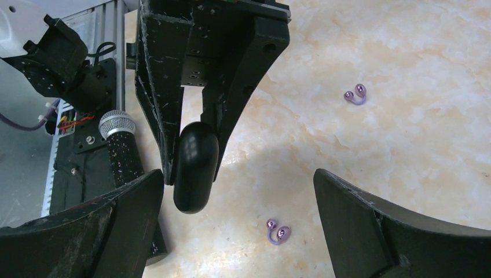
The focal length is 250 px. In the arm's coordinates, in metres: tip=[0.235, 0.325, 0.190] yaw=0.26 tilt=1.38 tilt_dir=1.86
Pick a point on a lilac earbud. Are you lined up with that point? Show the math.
Lilac earbud: pixel (284, 233)
Where the gripper would land, going straight down: (266, 227)
Error right in the image ≈ 0.021 m
Error up in the image ≈ -0.009 m
Image right, in the arm's axes = (cos(yaw), sin(yaw)) = (cos(0.26), sin(0.26)) = (0.966, 0.257)
Image up, in the arm's axes = (-sin(yaw), cos(yaw)) = (-0.257, 0.966)
Move = error right * image right + error up * image up = 0.021 * (0.966, 0.257) + (-0.009) * (-0.257, 0.966) = (0.023, -0.003) m
Target = tip + move = (0.235, 0.325) + (0.023, -0.003) = (0.258, 0.322) m
Length of the move = sqrt(0.023^2 + (-0.003)^2) = 0.023 m
Lined up (within 0.02 m)? 0.023 >= 0.02, so no
